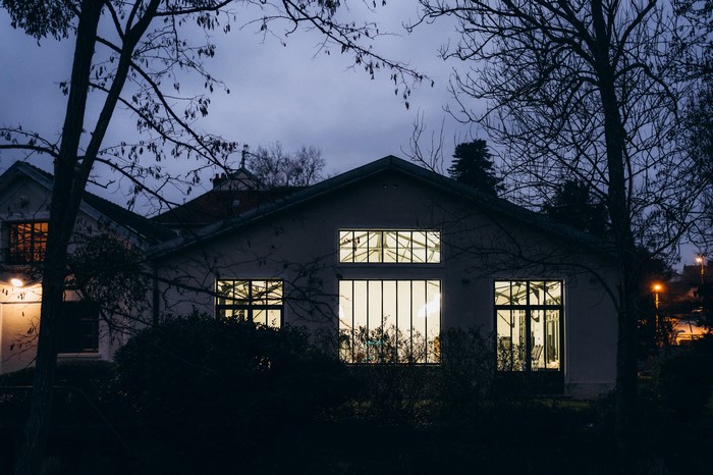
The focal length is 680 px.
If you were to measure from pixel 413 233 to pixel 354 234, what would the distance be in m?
1.36

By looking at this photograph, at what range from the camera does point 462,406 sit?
32.9ft

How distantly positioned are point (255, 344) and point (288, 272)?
7437mm

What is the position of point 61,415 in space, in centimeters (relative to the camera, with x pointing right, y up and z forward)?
(-368, -222, 852)

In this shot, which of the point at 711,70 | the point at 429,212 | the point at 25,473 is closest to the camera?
the point at 25,473

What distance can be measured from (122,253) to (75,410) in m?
3.30

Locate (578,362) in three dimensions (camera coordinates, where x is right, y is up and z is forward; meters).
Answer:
(5.08, -2.86, 15.65)

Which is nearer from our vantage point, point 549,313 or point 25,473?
point 25,473

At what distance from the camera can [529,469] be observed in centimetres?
789

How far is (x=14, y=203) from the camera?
18.8m

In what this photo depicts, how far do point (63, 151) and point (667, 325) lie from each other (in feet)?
24.2

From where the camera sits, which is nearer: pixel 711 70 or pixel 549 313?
pixel 711 70

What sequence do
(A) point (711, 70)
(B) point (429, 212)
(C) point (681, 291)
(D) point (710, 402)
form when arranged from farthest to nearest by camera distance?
(C) point (681, 291) → (B) point (429, 212) → (D) point (710, 402) → (A) point (711, 70)

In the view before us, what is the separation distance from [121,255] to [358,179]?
10106mm

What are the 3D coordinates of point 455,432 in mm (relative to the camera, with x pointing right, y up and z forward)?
(1354, -2658, 9297)

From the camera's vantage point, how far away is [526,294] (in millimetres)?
15977

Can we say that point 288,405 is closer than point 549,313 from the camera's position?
Yes

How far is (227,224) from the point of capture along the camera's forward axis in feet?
19.3

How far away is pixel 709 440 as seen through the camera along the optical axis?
9648 millimetres

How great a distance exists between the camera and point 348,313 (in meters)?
16.1

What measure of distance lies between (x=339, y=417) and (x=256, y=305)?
574 centimetres

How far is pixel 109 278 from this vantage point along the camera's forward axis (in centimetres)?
537

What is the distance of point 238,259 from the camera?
15.7 meters
